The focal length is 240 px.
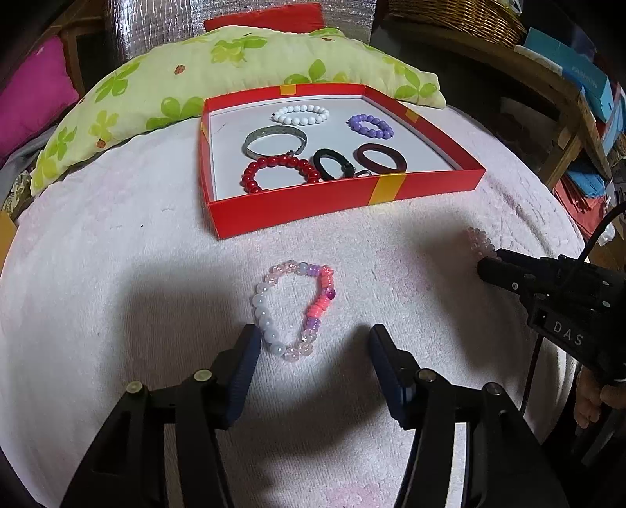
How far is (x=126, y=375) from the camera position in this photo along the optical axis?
0.10 metres

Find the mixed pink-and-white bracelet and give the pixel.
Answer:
[295, 309]

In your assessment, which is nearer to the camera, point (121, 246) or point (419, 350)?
point (419, 350)

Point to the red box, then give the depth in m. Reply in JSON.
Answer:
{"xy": [297, 207], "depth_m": 0.154}

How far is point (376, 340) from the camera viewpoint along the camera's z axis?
0.343 feet

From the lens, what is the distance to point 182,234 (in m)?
0.16

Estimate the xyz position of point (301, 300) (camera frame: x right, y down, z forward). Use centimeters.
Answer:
(-0.6, 1.8, 13.4)

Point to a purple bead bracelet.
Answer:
(371, 126)

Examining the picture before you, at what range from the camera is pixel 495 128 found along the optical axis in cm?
55.6

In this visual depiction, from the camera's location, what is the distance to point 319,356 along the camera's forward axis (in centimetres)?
11.8

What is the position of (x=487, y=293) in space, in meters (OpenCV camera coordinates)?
(0.130, 0.019, 0.143)

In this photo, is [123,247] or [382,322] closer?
[382,322]

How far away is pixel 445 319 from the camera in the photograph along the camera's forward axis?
13.1 centimetres

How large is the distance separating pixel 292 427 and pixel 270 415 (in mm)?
13

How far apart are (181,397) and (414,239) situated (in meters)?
0.17

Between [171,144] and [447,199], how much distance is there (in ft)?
1.05

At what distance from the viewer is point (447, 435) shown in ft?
0.15

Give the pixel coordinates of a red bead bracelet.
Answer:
[280,172]

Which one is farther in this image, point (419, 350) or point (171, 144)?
point (171, 144)

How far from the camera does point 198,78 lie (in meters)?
0.24

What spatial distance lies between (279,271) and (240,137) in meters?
0.18

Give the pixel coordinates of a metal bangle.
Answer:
(274,142)
